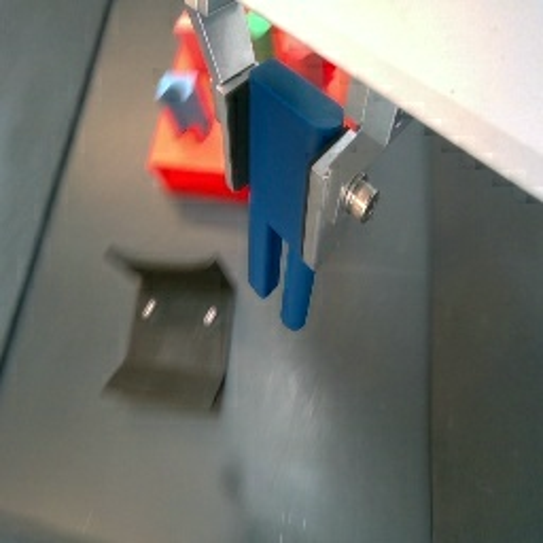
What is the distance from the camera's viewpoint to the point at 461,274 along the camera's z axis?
31.0cm

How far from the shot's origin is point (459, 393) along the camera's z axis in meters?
0.288

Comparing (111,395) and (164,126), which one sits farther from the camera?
(164,126)

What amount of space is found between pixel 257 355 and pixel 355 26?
304 millimetres

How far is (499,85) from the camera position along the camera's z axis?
2.42 inches

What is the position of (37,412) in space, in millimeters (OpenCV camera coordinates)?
(-269, 125, 386)

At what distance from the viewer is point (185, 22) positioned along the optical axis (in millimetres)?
365

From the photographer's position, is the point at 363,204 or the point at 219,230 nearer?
the point at 363,204

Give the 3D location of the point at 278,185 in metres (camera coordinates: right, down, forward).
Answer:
(0.005, -0.026, 0.133)

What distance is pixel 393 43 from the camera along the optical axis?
71 millimetres

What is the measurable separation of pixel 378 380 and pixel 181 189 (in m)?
0.288

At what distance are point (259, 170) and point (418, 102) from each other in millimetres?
75

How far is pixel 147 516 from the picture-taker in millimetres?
335

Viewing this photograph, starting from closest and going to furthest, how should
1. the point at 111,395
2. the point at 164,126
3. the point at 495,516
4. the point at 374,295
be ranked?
the point at 495,516 < the point at 374,295 < the point at 111,395 < the point at 164,126

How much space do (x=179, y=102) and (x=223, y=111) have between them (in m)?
0.263

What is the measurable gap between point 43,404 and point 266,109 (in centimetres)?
40.8

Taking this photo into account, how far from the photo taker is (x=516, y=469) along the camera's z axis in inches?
9.47

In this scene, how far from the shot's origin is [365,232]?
1.218 feet

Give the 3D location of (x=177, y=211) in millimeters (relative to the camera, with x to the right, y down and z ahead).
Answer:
(-113, -58, 424)

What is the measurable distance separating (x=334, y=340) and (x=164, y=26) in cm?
44.8

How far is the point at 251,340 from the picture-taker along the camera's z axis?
0.363 metres

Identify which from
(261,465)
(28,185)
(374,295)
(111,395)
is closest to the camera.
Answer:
(261,465)

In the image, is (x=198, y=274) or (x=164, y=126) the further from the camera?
(x=164, y=126)
